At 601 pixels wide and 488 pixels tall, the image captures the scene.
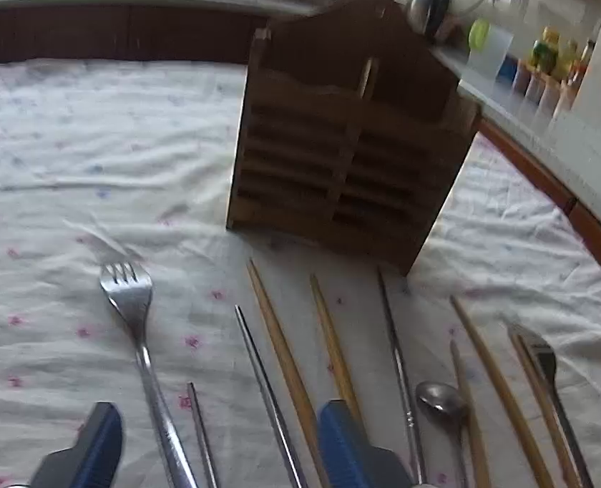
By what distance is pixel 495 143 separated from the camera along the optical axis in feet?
2.529

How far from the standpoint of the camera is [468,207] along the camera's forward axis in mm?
461

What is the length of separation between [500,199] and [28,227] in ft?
1.648

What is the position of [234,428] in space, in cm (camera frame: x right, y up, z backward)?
(-2.9, -8.6, -19.2)

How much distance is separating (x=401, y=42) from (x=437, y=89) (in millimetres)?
43

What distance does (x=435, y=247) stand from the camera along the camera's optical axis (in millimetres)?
373

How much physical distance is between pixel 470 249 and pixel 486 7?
159.0 cm

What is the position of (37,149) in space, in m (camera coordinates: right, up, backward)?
(-0.234, 0.094, -0.345)

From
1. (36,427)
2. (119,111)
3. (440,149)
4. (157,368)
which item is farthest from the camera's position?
(119,111)

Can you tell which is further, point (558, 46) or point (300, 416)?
point (558, 46)

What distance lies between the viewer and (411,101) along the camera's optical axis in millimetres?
309

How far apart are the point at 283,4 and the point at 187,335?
136.9cm

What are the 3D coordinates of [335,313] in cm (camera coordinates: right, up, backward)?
(2.3, -4.3, -27.5)

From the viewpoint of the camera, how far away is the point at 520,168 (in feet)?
2.329

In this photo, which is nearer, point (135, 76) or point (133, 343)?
point (133, 343)

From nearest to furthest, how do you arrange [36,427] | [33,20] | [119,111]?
[36,427]
[119,111]
[33,20]

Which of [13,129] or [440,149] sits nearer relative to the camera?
[440,149]

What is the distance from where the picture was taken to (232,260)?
0.945 feet

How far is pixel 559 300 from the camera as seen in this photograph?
36.9cm

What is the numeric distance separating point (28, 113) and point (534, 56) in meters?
1.375

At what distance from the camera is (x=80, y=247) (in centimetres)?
25.9

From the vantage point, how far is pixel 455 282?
1.117ft

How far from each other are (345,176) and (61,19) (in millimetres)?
1185
